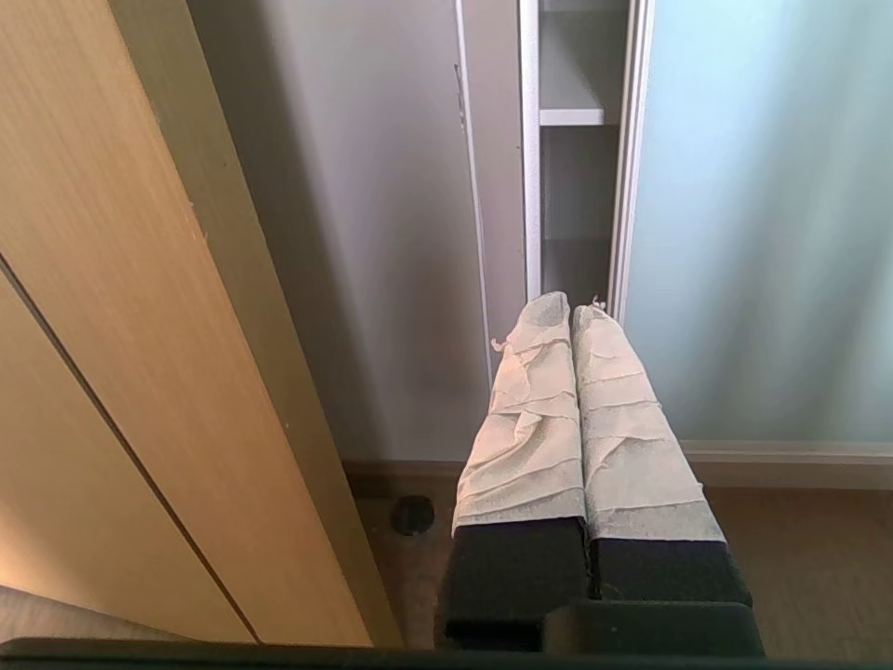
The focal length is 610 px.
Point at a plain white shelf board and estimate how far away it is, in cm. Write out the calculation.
Location: (582, 35)
Opposite edges: (539, 68), (623, 68)
Apparent size = 623 − 539 = 84 px
Real size ≈ 7.5 cm
Depth = focal length × real size / apparent size = 610 × 7.5 / 84 = 54.5 cm
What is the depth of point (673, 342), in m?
0.76
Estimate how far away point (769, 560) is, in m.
0.82
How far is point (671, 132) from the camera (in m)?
0.58
